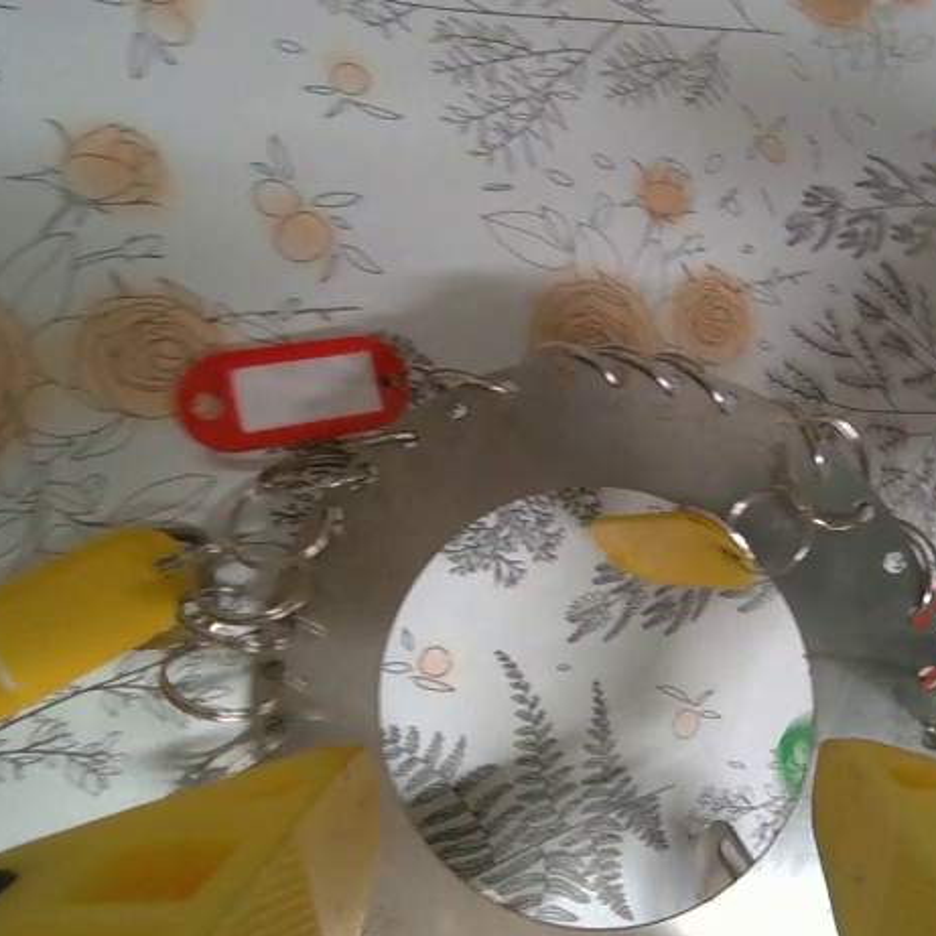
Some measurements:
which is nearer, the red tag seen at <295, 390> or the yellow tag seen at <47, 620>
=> the yellow tag
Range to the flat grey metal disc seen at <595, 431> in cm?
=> 16.1 centimeters
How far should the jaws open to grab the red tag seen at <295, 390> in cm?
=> 2.2 centimeters
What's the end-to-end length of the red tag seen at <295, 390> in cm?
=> 4.9 centimeters
